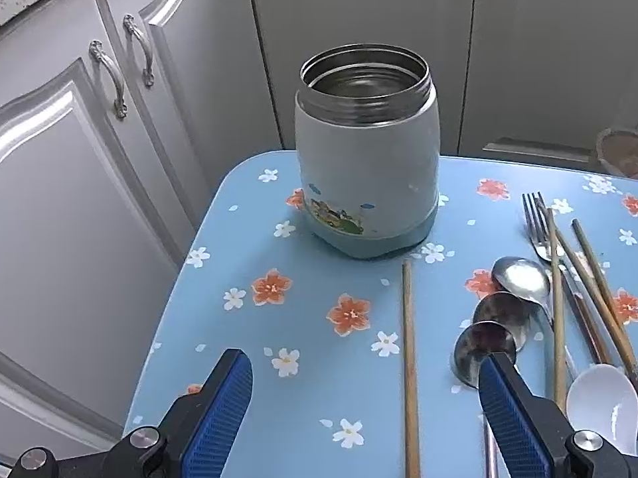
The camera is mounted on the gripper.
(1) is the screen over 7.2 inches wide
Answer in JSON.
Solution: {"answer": null}
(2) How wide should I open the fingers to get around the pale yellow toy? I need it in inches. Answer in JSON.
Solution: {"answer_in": null}
